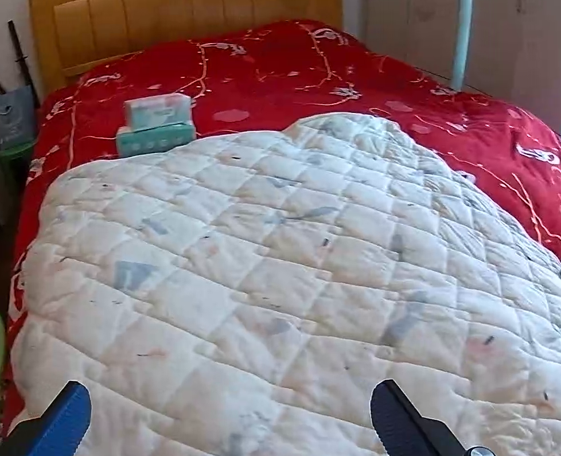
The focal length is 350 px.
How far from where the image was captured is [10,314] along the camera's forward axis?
398 mm

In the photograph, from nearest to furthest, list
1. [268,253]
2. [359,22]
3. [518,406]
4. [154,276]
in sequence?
1. [518,406]
2. [154,276]
3. [268,253]
4. [359,22]

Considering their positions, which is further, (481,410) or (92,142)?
(92,142)

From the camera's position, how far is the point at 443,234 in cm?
46.0

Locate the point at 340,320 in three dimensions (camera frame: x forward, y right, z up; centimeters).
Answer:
(31.9, 5.7, -8.5)

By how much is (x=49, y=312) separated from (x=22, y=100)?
5.339 ft

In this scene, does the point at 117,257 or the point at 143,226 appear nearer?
the point at 117,257

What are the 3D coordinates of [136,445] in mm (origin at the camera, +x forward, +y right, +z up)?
(199, -99, -152)

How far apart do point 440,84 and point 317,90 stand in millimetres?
780

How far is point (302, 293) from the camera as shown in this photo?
0.351 m

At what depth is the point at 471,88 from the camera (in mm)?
1744

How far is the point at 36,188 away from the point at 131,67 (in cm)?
88.4

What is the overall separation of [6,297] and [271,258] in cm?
114.9

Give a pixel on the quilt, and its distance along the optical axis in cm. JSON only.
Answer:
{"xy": [258, 297], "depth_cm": 34.4}

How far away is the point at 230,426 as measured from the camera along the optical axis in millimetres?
216

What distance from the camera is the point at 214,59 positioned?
1.379m

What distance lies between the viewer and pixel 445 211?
20.22 inches

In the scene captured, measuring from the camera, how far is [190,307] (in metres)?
0.317
